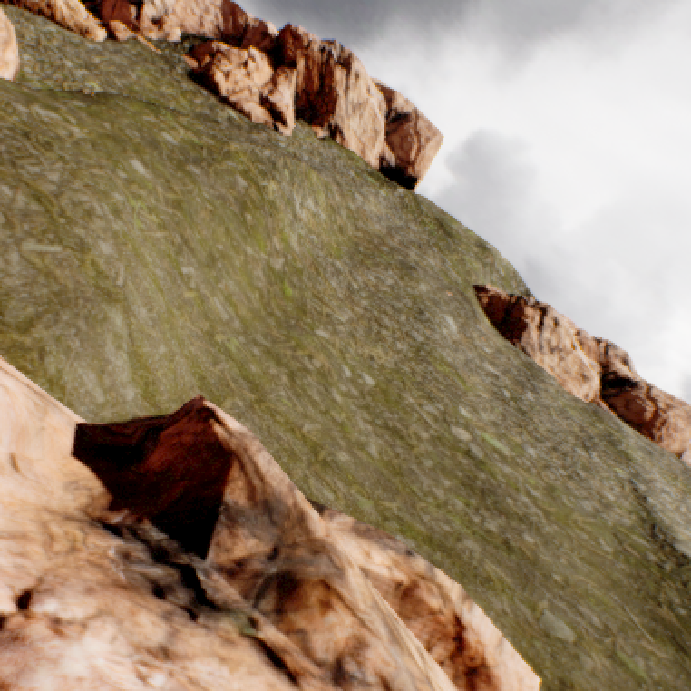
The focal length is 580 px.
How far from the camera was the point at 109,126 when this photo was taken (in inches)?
1070

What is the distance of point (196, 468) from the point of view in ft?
36.0

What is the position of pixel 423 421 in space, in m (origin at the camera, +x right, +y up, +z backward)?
(3.88, -3.97, -29.44)

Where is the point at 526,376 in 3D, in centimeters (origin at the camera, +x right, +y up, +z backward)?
(1492, -281, -4936)

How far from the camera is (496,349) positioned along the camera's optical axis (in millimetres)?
51408

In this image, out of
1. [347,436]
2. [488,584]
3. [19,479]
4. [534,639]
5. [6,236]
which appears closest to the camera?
[19,479]

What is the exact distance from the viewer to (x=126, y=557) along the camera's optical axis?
8213 mm

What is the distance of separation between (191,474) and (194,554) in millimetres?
1986

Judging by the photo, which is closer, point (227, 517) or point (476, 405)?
point (227, 517)

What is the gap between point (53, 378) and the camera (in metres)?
12.8

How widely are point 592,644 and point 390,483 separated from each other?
8408 millimetres

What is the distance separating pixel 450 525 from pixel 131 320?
44.3ft

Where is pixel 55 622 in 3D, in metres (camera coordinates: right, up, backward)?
(-3.23, -3.09, -5.95)

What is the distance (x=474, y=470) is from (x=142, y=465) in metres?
19.1

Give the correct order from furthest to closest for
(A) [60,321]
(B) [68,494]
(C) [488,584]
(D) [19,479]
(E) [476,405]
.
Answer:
1. (E) [476,405]
2. (C) [488,584]
3. (A) [60,321]
4. (B) [68,494]
5. (D) [19,479]

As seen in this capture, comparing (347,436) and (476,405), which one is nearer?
(347,436)

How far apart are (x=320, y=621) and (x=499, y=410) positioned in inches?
1227

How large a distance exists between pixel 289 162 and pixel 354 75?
127 ft

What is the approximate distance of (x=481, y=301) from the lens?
62.9 metres

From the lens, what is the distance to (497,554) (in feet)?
69.3

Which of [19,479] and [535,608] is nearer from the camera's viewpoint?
[19,479]

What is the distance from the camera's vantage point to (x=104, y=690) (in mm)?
5010

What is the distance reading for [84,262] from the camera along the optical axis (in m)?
16.2
